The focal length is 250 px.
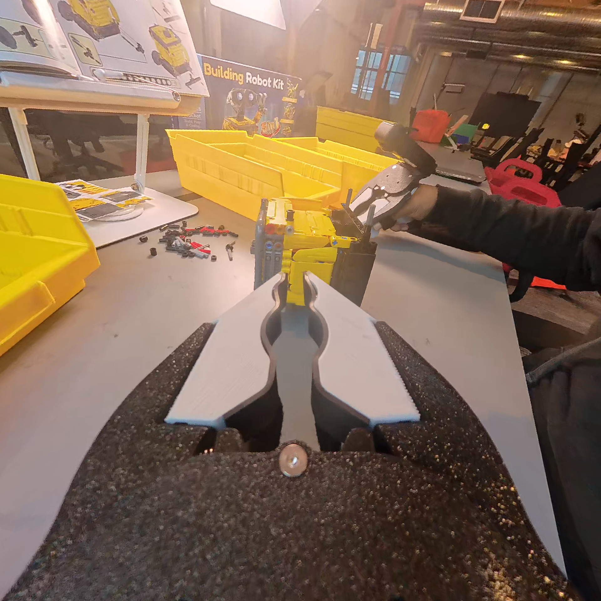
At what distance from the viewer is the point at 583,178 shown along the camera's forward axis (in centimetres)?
98.3

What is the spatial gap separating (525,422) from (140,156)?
24.16 inches

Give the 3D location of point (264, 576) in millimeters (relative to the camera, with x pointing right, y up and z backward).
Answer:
(-5, -42, -38)

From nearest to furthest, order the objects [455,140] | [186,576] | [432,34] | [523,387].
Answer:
1. [186,576]
2. [523,387]
3. [455,140]
4. [432,34]

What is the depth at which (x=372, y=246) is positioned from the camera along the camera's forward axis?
0.210 m

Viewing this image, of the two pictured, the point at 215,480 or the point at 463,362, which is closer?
the point at 215,480

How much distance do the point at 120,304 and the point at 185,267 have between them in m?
0.091

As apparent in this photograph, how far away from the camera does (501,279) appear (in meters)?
0.447

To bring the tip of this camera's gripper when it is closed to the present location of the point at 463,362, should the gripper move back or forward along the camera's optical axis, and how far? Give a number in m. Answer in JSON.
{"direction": "forward", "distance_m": 0.124}

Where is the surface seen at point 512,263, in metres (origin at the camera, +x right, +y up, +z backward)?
(0.358, 0.062, -0.425)

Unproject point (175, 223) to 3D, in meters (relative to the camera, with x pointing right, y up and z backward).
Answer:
(-0.206, 0.127, -0.416)

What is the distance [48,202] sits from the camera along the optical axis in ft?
0.734

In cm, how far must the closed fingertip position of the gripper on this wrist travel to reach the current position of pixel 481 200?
42.0

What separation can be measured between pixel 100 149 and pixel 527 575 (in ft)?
9.654

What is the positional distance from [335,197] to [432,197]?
18.9cm

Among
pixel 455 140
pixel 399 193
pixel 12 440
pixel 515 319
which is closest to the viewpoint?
pixel 12 440

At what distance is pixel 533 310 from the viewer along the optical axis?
1.757 m

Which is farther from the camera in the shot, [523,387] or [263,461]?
[523,387]

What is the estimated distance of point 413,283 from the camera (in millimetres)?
391

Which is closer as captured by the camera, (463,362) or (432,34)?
(463,362)

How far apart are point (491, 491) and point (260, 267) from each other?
7.45 inches

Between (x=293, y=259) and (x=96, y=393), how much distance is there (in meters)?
0.181

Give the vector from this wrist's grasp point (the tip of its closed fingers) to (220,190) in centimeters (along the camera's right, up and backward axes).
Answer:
(-15.1, 19.3, -32.4)

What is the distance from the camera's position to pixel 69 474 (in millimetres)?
152

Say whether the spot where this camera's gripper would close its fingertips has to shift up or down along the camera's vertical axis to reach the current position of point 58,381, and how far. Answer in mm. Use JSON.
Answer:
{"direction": "down", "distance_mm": 76}

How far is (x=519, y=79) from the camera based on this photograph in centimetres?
470.0

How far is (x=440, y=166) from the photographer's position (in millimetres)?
886
